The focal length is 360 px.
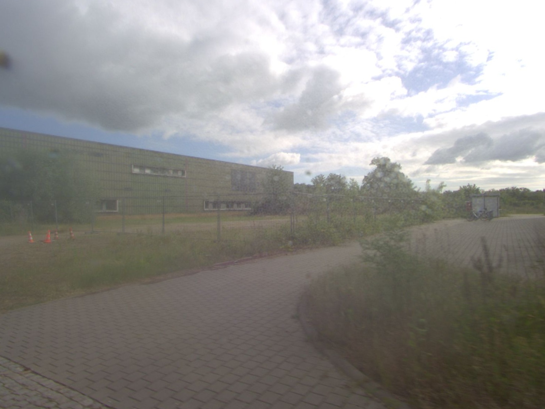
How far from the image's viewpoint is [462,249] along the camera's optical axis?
11.3m

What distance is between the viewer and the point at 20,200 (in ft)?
104

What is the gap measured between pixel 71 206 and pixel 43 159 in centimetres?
417

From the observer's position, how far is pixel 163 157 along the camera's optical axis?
5998 centimetres

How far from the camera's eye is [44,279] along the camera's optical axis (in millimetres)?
8065

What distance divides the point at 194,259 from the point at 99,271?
2.20m

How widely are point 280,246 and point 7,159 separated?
102ft

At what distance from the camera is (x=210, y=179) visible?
6929 cm

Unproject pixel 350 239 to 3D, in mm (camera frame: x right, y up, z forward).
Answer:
(3496, -1497, 16287)

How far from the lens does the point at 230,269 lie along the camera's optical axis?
8.58m

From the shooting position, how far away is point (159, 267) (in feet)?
27.4

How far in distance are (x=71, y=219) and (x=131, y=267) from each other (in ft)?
90.2

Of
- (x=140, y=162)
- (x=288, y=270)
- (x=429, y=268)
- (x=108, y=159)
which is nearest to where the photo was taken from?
(x=429, y=268)

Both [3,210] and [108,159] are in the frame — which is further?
[108,159]

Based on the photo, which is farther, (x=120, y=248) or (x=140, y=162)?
(x=140, y=162)

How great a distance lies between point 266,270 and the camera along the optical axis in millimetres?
8415

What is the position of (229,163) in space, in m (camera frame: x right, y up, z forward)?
(-8.71, 7.97, 74.14)

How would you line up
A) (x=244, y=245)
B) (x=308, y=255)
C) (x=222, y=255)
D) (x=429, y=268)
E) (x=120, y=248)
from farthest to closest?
(x=120, y=248) → (x=244, y=245) → (x=308, y=255) → (x=222, y=255) → (x=429, y=268)

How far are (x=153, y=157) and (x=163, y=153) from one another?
7.09 feet

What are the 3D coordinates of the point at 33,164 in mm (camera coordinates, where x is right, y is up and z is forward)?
(-19641, 3153, 30394)

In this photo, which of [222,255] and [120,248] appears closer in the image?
[222,255]

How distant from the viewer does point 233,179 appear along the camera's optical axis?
75245mm

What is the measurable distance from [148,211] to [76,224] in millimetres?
31643
